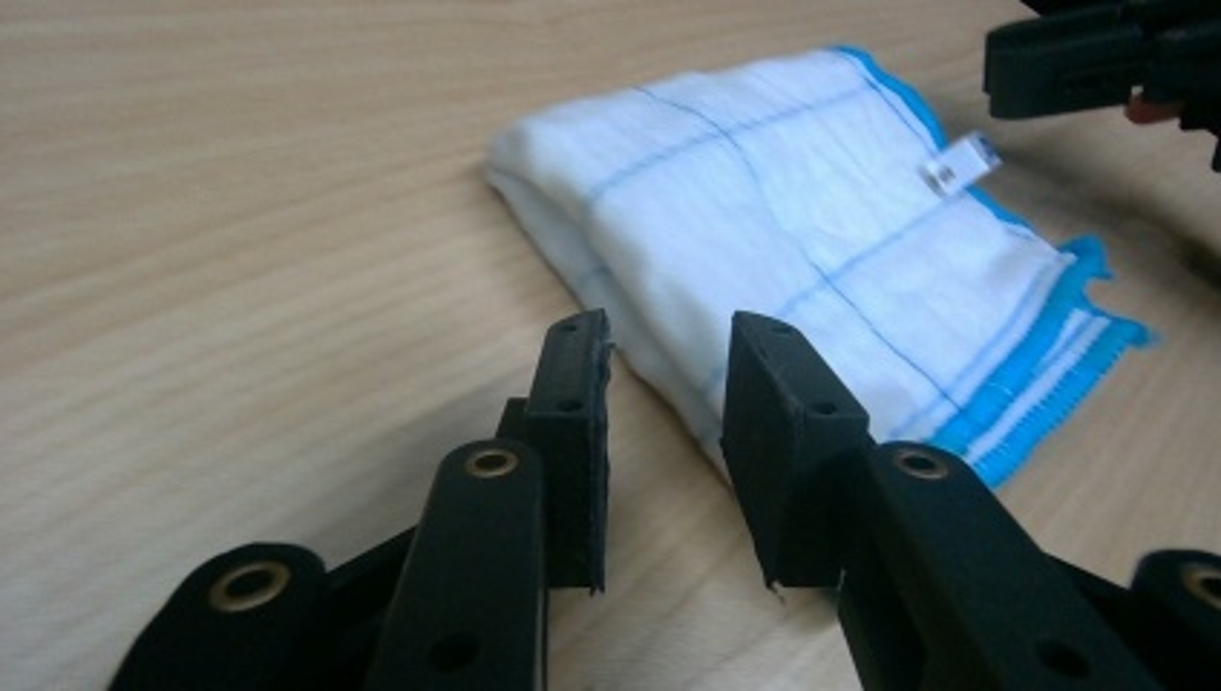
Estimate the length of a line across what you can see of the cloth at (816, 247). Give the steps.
Actual size ≈ 13.2 cm
Edge pixels: (670, 79), (1010, 470)
Size in pixels = √((1010 - 670)² + (470 - 79)²) = 518 px
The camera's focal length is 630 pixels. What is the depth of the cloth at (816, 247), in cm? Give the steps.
Distance = focal length × actual size / size in pixels = 630 × 13.2 / 518 = 16.1 cm
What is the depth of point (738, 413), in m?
0.09
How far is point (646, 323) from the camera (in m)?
0.14
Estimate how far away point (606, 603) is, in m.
0.11
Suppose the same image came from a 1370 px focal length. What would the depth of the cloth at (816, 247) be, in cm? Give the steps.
Distance = focal length × actual size / size in pixels = 1370 × 13.2 / 518 = 34.9 cm
